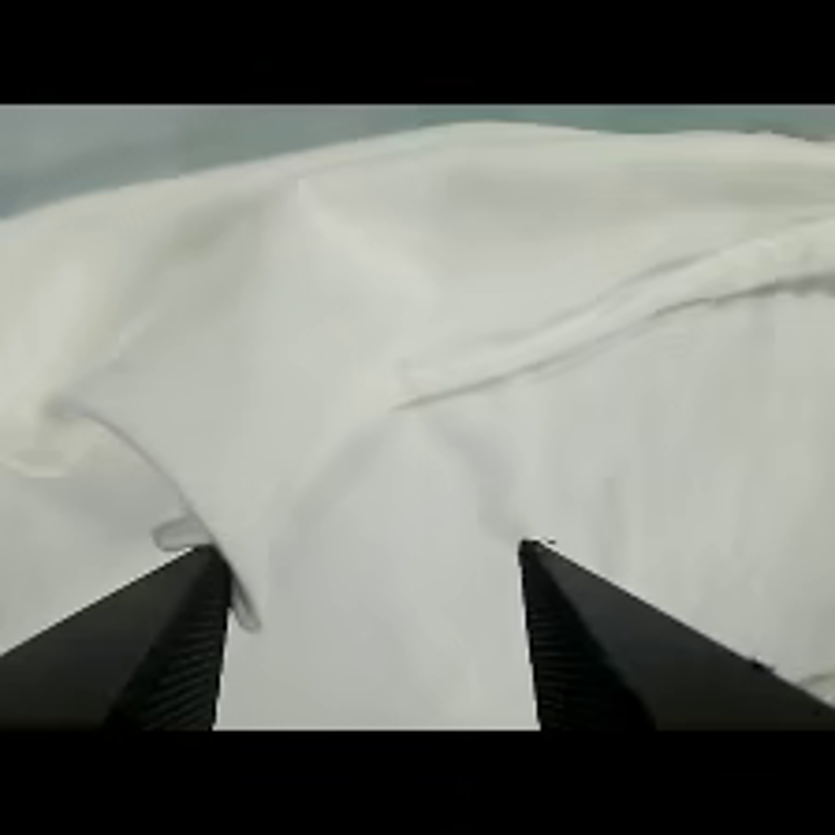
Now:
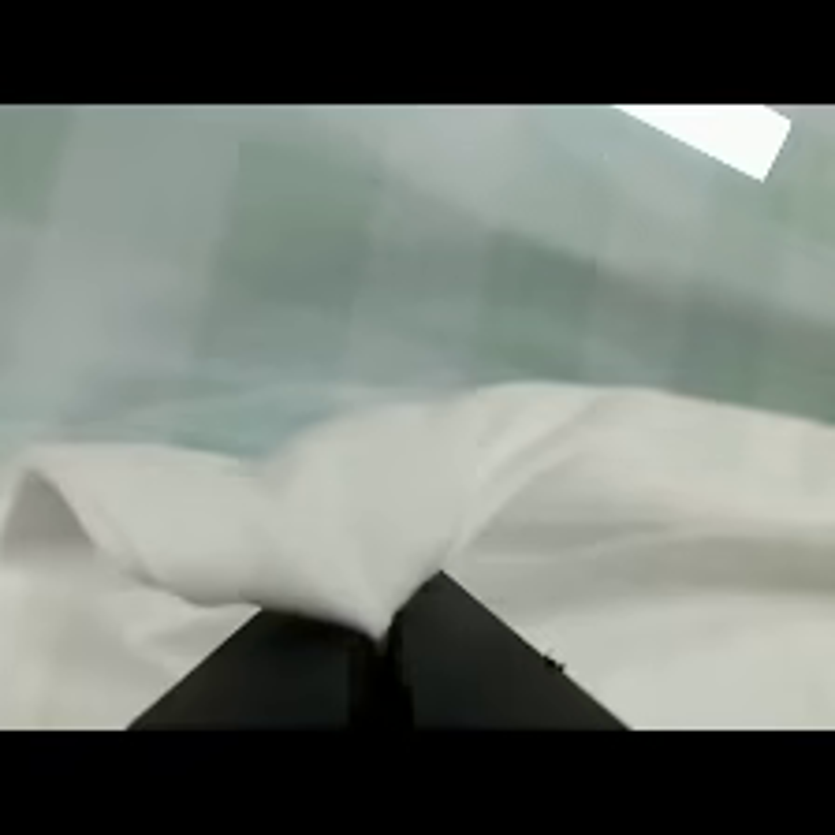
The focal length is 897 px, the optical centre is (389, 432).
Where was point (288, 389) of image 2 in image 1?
out of view
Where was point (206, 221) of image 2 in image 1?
out of view
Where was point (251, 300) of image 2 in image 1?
out of view
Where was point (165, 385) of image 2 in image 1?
out of view
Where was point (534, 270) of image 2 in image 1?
out of view
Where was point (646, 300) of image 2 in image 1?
out of view
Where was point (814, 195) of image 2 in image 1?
out of view
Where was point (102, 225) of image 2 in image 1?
out of view
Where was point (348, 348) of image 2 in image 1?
out of view
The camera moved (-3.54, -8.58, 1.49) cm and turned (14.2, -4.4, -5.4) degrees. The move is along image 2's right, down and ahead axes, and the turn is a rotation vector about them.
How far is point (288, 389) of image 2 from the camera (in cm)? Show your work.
Match in image 1: out of view, so can't triangulate
Estimated depth ≈ 23.0 cm
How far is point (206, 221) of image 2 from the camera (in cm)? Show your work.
Match in image 1: out of view, so can't triangulate
Estimated depth ≈ 22.0 cm
